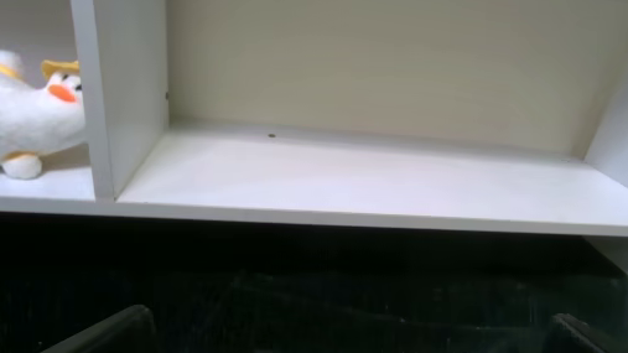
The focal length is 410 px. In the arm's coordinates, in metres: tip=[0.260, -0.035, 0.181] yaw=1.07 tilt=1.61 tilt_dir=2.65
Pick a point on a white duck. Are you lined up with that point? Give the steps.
White duck: at (11, 113)
Where the gripper would land if it went straight down: below the image
Offset right in the image ≈ -0.247 m
Offset up in the image ≈ 0.208 m
Image right, in the arm's axes = (cos(yaw), sin(yaw)) = (cos(1.07), sin(1.07)) = (0.480, 0.877)
Image up, in the arm's axes = (-sin(yaw), cos(yaw)) = (-0.877, 0.480)
Move = offset right × image right + offset up × image up = -0.247 × (0.480, 0.877) + 0.208 × (-0.877, 0.480) = (-0.301, -0.117) m
Target = tip + move = (0.260, -0.035) + (-0.301, -0.117) = (-0.041, -0.152) m
Length of the move = √((-0.301)² + (-0.117)²) = 0.323 m
Lined up (within 0.02 m)? 0.323 ≥ 0.02, so no
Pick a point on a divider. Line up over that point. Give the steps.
Divider: at (123, 77)
Where the gripper would land if it went straight down: below the image
Offset right in the image ≈ -0.172 m
Offset up in the image ≈ 0.225 m
Image right, in the arm's axes = (cos(yaw), sin(yaw)) = (cos(1.07), sin(1.07)) = (0.480, 0.877)
Image up, in the arm's axes = (-sin(yaw), cos(yaw)) = (-0.877, 0.480)
Move = offset right × image right + offset up × image up = -0.172 × (0.480, 0.877) + 0.225 × (-0.877, 0.480) = (-0.280, -0.043) m
Target = tip + move = (0.260, -0.035) + (-0.280, -0.043) = (-0.020, -0.078) m
Length of the move = √((-0.280)² + (-0.043)²) = 0.283 m
Already lined up (within 0.02 m)? 0.283 ≥ 0.02, so no
